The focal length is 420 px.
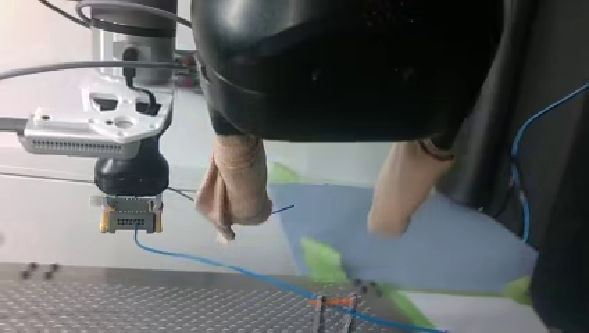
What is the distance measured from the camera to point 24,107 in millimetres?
1210

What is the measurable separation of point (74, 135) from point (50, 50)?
1063 mm

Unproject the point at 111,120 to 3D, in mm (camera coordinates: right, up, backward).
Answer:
(-150, 48, -339)

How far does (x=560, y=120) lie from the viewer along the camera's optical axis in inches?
41.02

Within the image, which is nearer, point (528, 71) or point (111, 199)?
point (111, 199)

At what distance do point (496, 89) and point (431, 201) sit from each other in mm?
365

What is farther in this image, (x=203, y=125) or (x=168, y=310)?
(x=203, y=125)

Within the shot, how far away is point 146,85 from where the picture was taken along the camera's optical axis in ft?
1.28

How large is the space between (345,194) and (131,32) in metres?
0.90

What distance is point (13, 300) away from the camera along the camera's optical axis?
0.55m

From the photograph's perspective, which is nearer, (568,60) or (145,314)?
(145,314)

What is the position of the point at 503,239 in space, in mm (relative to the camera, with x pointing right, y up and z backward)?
(532, -156, -1105)

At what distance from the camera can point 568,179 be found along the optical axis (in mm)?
750

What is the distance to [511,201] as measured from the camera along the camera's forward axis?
1.17 meters

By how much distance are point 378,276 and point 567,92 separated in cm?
67.1

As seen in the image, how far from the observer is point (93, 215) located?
107.2 centimetres

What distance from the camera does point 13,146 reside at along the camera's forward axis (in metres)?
1.22

